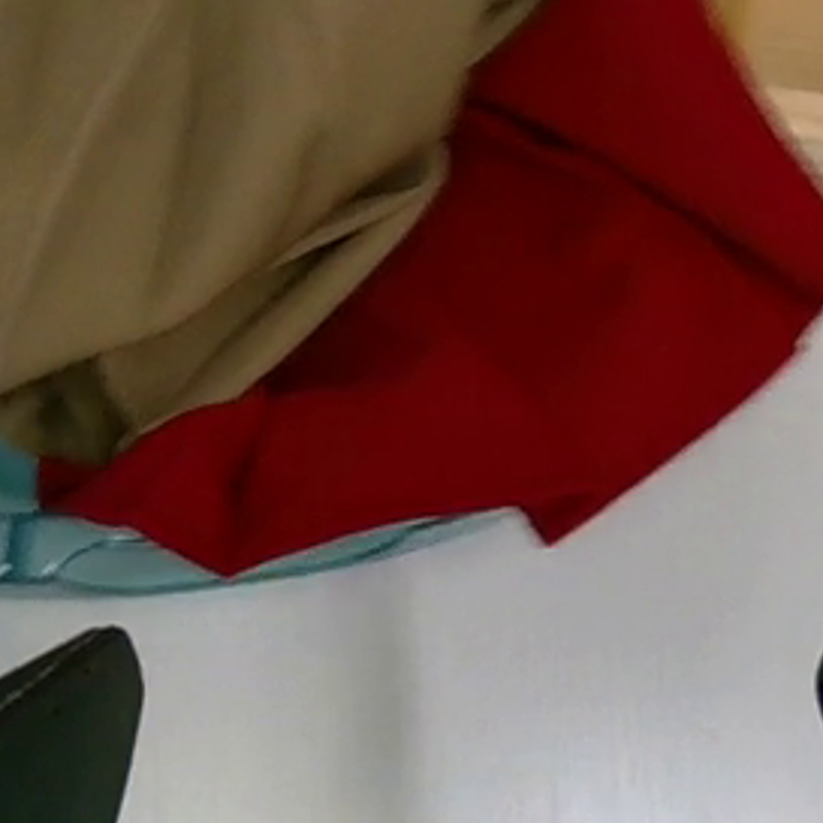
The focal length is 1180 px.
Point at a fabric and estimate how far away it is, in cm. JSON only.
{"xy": [73, 70], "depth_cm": 24.3}
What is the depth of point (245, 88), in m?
0.256
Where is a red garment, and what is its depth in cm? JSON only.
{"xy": [625, 257], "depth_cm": 29.8}
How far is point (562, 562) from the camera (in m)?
0.372
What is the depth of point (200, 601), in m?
0.355
